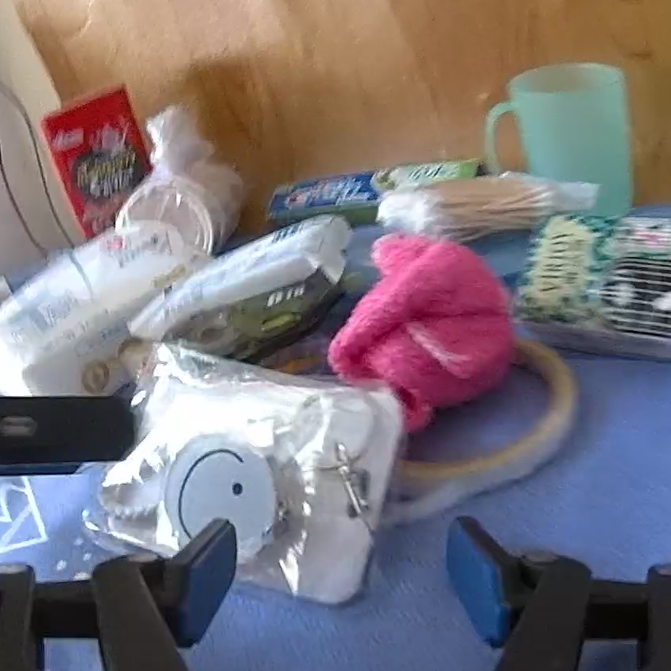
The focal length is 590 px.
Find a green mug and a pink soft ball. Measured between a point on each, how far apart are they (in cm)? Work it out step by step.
Green mug: pixel (569, 112), depth ≈ 31.0 cm
Pink soft ball: pixel (432, 331), depth ≈ 18.9 cm
Gap in the image plane ≈ 18.4 cm
Depth gap = 31.0 − 18.9 = 12.1 cm
Total distance = √(gap in the image plane² + depth gap²) = √(18.4² + 12.1²) = 22.0 cm
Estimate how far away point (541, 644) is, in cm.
6.7
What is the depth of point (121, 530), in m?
0.180
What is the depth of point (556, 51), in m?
0.369
